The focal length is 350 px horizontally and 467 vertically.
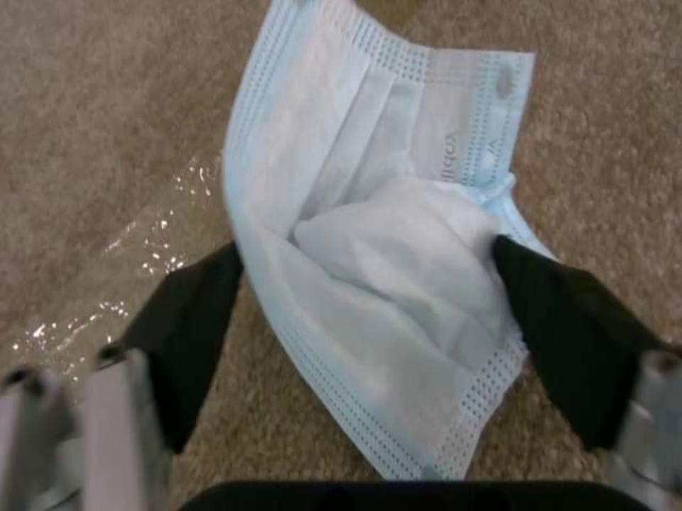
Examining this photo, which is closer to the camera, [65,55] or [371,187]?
[371,187]

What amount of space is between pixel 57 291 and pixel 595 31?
0.897 ft

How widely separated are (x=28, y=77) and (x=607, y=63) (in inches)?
12.86

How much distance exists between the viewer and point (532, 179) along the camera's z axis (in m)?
0.15

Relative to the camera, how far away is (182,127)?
0.18 m

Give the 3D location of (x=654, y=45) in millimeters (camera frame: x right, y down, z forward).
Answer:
(152, -77, 170)

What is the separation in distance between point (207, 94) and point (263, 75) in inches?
2.69

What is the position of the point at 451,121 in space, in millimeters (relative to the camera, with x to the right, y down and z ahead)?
(45, -42, 145)

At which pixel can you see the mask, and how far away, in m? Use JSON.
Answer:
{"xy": [369, 177], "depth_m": 0.147}

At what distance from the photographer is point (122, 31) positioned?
0.23 meters

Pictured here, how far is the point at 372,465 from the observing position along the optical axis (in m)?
0.12

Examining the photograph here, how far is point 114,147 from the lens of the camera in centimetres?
18.2

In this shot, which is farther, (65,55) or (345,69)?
(65,55)

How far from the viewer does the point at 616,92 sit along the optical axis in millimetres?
161

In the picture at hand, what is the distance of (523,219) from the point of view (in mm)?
140

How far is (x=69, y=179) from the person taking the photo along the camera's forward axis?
0.18 meters

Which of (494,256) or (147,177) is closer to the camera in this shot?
(494,256)

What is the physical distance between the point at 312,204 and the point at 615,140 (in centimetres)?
13.2
